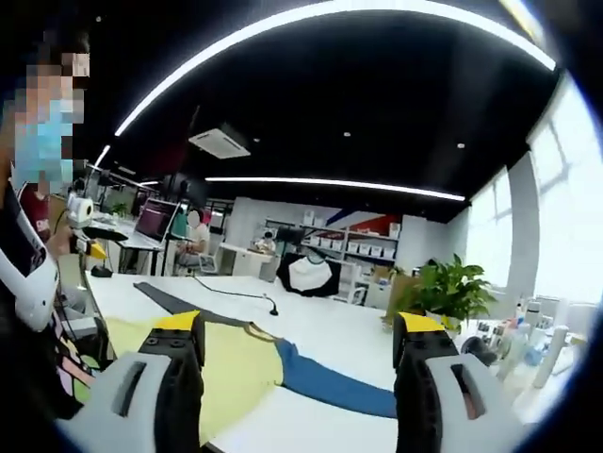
What's the length of the vector from point <285, 362> to point <155, 86>?
A: 1.94 metres B: 3.04 metres
B
Which one's nearer, point <450, 118> or point <285, 362>?
A: point <450, 118> B: point <285, 362>
B
Out of point <155, 86> and point <433, 168>, which is closer in?
A: point <433, 168> B: point <155, 86>
B
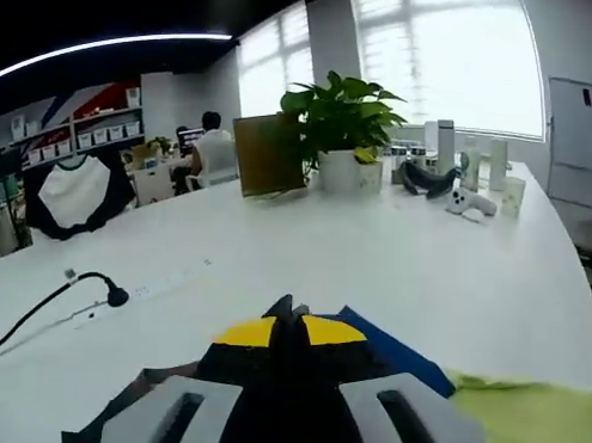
What's the length of the vector from point <248, 339> to point <331, 180>?
A: 0.15 metres B: 0.69 metres C: 0.32 metres D: 1.46 metres
B
Which one's nearer, point <256, 130> or point <248, 339>?
A: point <248, 339> B: point <256, 130>
A
Out of point <475, 82> and point <298, 242>, which is closer in?
A: point <475, 82> B: point <298, 242>
B
